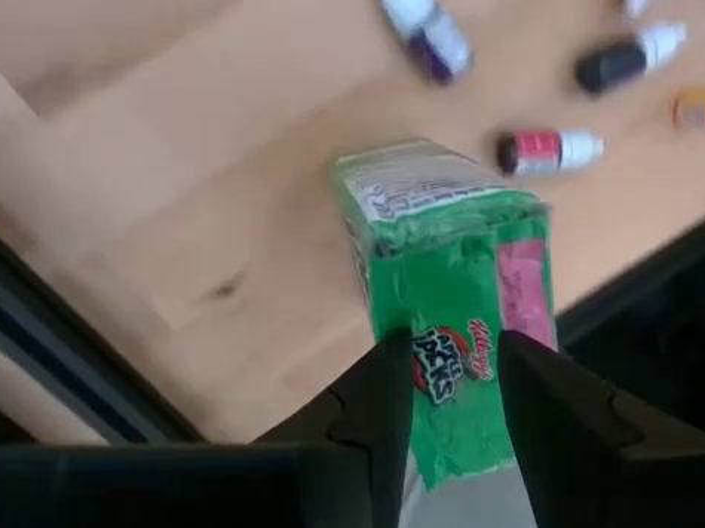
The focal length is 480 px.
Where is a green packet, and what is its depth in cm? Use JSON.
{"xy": [451, 282], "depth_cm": 10.6}
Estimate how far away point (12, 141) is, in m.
0.177
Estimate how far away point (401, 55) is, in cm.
19.7
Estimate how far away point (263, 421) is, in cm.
24.3
